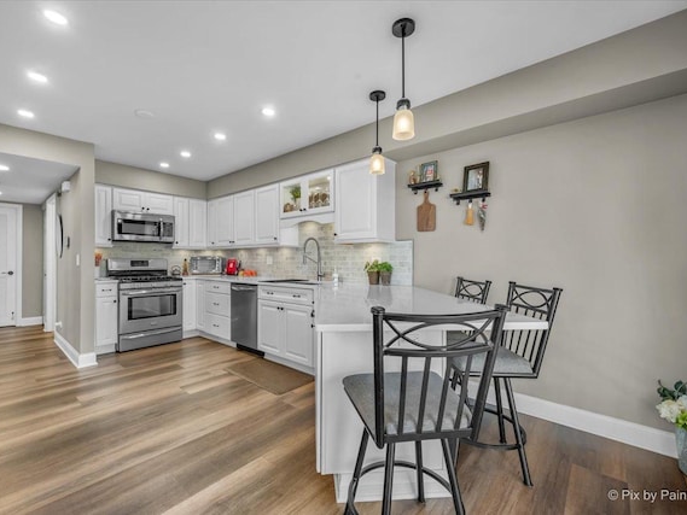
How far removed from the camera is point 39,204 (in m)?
5.83

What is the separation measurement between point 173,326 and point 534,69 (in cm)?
479

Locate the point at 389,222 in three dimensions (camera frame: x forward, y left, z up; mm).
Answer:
(3327, -460, 355)

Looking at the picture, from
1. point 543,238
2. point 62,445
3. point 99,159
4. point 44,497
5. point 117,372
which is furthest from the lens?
point 99,159

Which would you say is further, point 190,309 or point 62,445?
point 190,309

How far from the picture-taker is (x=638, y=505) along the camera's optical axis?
1.60 m

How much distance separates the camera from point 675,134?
2067 mm

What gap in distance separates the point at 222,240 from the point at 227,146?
1713mm

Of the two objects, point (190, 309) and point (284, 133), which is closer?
point (284, 133)

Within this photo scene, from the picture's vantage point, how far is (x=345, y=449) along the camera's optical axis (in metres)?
1.58

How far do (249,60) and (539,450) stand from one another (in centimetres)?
310

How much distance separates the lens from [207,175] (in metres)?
5.00

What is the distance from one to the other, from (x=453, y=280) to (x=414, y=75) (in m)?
1.70

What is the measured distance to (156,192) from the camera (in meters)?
4.74

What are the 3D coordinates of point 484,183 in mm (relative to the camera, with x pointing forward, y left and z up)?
(2765, -1174, 615)

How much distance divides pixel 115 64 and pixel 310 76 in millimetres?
1316

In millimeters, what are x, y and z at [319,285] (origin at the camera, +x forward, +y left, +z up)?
(3385, 254, -287)

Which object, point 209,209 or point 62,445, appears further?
point 209,209

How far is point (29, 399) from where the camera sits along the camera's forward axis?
2641 mm

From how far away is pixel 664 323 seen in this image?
2092 millimetres

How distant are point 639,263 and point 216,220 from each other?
4.99 metres

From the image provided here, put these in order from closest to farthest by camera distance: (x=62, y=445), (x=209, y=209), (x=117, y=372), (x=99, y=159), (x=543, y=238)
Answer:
(x=62, y=445), (x=543, y=238), (x=117, y=372), (x=99, y=159), (x=209, y=209)

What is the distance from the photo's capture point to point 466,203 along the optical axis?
115 inches
